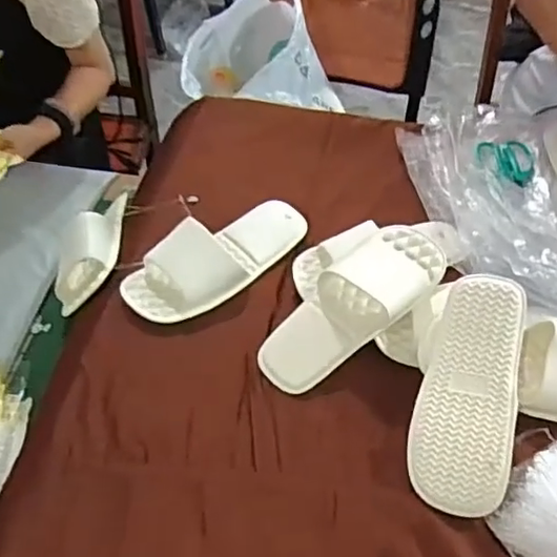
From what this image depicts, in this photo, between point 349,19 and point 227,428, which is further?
point 349,19

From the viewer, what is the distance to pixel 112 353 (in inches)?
27.92

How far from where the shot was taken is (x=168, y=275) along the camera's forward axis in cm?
73.4

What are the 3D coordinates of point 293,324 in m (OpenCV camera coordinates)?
(0.018, 0.052, 0.683)

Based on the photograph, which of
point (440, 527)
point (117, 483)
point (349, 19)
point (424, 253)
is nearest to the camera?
point (440, 527)

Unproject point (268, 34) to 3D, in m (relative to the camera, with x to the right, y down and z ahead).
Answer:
(-0.015, -0.520, 1.381)

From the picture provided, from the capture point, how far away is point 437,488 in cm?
55.7

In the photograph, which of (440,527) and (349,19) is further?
(349,19)

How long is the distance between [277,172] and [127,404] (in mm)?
417

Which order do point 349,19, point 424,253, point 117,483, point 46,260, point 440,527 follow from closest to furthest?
point 440,527 → point 117,483 → point 424,253 → point 46,260 → point 349,19

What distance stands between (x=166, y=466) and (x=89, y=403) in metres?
0.12

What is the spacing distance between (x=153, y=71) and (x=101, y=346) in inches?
73.60

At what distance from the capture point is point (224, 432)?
2.083 ft

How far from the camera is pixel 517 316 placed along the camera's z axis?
1.928 ft

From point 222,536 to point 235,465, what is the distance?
0.07 meters

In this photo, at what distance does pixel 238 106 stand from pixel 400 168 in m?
0.30

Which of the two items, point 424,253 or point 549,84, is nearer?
point 424,253

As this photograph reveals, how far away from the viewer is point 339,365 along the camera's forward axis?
0.67 meters

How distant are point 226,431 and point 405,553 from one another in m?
0.22

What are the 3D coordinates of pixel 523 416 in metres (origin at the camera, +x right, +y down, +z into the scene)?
(0.259, 0.146, 0.608)

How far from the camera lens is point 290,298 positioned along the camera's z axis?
73.4 cm

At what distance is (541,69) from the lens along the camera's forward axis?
39.70 inches

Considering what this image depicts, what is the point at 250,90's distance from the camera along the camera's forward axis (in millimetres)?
1191
